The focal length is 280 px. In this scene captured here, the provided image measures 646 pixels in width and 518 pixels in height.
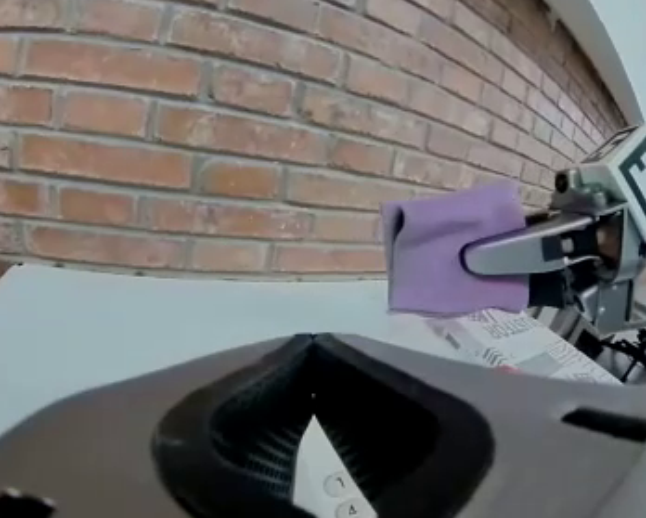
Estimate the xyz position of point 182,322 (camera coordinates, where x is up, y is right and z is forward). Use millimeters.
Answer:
(-80, -165, 318)

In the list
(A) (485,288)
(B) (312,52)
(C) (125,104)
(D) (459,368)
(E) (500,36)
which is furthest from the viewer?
(E) (500,36)

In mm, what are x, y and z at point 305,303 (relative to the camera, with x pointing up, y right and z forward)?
(-67, -26, 422)

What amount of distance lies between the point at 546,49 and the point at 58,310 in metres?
1.080

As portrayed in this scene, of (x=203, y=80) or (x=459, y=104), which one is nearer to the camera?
(x=203, y=80)

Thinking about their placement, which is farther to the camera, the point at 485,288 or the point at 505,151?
the point at 505,151

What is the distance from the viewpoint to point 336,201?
1.424 ft

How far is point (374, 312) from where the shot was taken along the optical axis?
0.441m

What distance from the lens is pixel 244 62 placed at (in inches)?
11.25

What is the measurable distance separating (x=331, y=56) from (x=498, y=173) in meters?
0.481

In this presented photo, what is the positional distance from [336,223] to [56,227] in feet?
1.352

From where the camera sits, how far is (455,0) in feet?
1.122

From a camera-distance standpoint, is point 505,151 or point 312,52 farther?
point 505,151

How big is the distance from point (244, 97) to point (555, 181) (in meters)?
0.361

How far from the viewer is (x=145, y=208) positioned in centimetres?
32.4

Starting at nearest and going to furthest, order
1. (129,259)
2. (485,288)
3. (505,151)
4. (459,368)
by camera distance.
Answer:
(459,368) → (485,288) → (129,259) → (505,151)

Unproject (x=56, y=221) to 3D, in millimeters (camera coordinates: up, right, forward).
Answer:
(31, -349, 280)

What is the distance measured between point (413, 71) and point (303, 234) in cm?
32.3

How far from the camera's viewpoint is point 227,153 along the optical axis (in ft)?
1.094

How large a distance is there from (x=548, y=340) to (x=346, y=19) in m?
0.562

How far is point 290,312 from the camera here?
393mm

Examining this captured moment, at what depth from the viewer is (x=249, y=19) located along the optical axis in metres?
0.260

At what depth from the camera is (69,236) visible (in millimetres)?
297
